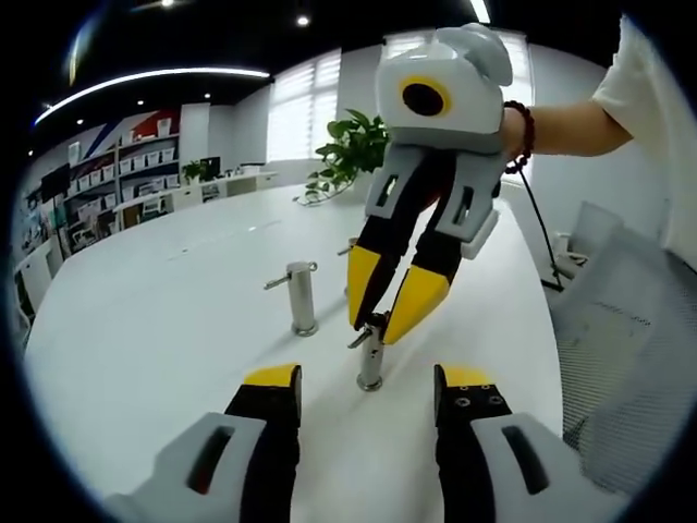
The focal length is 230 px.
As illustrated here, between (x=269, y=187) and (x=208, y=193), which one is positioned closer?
(x=269, y=187)

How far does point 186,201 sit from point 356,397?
2.99m

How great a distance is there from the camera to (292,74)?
110.02 inches

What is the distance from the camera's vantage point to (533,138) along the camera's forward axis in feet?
0.44

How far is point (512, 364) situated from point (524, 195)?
7.616 feet

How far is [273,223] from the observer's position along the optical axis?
1.677 feet

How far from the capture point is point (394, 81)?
0.09 meters

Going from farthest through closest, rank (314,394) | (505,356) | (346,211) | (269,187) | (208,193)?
(208,193), (269,187), (346,211), (505,356), (314,394)

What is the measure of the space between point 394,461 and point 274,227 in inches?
19.50

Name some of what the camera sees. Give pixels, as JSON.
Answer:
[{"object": "cotter pin", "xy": [358, 339]}]

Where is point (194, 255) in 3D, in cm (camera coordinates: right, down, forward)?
(-31.0, -1.9, 33.5)

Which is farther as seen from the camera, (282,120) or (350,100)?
(282,120)

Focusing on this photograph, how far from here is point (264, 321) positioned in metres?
0.21

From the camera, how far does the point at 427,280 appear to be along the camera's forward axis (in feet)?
0.38

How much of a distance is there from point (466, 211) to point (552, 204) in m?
2.40

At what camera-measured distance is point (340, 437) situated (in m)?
0.11

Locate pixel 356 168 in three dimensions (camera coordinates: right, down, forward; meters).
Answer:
(-0.027, -0.331, 0.734)

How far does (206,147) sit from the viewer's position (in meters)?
3.64
